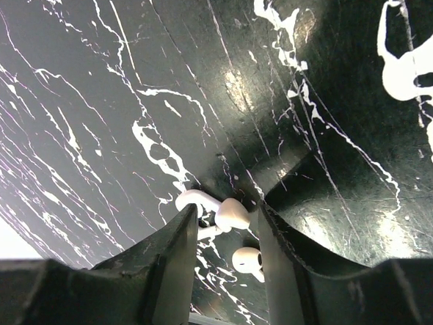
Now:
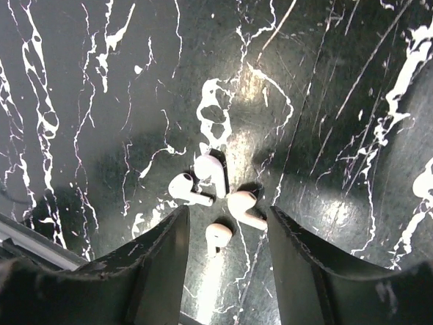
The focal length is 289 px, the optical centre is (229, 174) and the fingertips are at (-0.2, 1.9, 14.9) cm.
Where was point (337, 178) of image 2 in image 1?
[295, 142]
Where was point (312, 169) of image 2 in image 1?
[265, 149]
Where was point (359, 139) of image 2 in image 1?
[275, 83]
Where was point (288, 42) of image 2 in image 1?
[141, 44]
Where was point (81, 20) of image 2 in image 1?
[54, 142]
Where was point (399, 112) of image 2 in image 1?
[285, 17]
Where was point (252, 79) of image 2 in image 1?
[152, 101]
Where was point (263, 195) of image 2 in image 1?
[251, 200]
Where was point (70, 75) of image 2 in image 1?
[80, 183]
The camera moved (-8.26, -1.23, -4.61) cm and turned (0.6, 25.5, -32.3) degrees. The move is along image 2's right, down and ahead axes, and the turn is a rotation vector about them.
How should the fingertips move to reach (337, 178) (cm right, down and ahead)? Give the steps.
Match in image 1: (295, 142)
Lens distortion: small
Without the rotation = (295, 142) rotated by (-0.6, -25.5, 32.3) degrees = (177, 149)
Parallax in x = 177 - 337 = -160 px
Pixels from centre = 177 - 229 = -52 px
Depth = (focal length * move right - pixels from centre * move ahead) / parallax = (289 * (-8.26) - (-52) * (-4.61)) / (-160) = (-2387.14 - 239.72) / (-160) = -2626.86 / (-160) = 16.4 cm
Right of the camera = (x - centre x) * depth / focal length = (337 - 229) * 16.4 / 289 = 6.1 cm
Down from the camera = (y - centre y) * depth / focal length = (178 - 174) * 16.4 / 289 = 0.2 cm
Offset = (right, down, depth) - fingertips = (6.1, 0.2, 16.4) - (-0.2, 1.9, 14.9) = (6.3, -1.7, 1.5) cm
Would the fingertips close on that exact spot? no
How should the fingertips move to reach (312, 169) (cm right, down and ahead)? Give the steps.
Match in image 1: (265, 149)
Lens distortion: small
Without the rotation = (265, 149) rotated by (-0.6, -25.5, 32.3) degrees = (148, 138)
Parallax in x = 148 - 312 = -164 px
Pixels from centre = 148 - 229 = -81 px
Depth = (focal length * move right - pixels from centre * move ahead) / parallax = (289 * (-8.26) - (-81) * (-4.61)) / (-164) = (-2387.14 - 373.41) / (-164) = -2760.55 / (-164) = 16.8 cm
Right of the camera = (x - centre x) * depth / focal length = (312 - 229) * 16.8 / 289 = 4.8 cm
Down from the camera = (y - centre y) * depth / focal length = (169 - 174) * 16.8 / 289 = -0.3 cm
Offset = (right, down, depth) - fingertips = (4.8, -0.3, 16.8) - (-0.2, 1.9, 14.9) = (5.0, -2.2, 1.9) cm
Would the fingertips close on that exact spot? no
